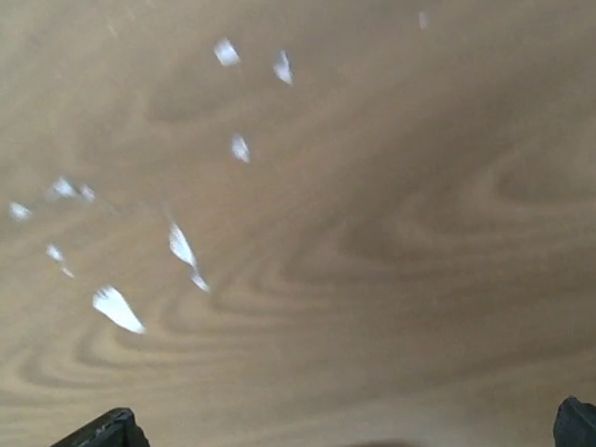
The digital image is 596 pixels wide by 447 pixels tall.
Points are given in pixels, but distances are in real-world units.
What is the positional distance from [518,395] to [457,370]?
0.050ft

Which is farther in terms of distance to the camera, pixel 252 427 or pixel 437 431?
pixel 252 427

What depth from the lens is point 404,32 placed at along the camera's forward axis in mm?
139

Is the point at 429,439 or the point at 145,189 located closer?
the point at 429,439

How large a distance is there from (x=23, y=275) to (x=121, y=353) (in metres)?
0.057

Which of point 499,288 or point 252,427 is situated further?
point 252,427

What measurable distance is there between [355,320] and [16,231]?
0.469 ft

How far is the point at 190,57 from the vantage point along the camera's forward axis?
6.85 inches

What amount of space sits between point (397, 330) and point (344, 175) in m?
0.044

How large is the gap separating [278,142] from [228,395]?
0.250ft

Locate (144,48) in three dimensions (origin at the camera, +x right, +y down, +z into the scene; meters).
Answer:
(-0.051, -0.059, 0.184)

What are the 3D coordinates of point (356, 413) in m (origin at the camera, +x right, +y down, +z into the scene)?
(0.015, 0.050, 0.134)

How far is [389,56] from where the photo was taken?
140 mm

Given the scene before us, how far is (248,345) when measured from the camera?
0.501 feet

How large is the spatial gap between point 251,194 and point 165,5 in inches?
2.91

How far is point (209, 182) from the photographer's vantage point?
0.165m

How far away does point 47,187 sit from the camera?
7.95 inches

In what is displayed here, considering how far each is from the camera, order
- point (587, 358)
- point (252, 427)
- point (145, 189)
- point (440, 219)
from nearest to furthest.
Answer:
1. point (587, 358)
2. point (440, 219)
3. point (252, 427)
4. point (145, 189)

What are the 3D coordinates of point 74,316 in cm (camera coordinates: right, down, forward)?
(-7.8, 3.3, 18.9)

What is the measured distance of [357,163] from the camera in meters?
0.141

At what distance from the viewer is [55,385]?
0.191 m

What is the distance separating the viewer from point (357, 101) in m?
0.143

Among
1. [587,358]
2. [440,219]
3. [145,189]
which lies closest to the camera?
[587,358]
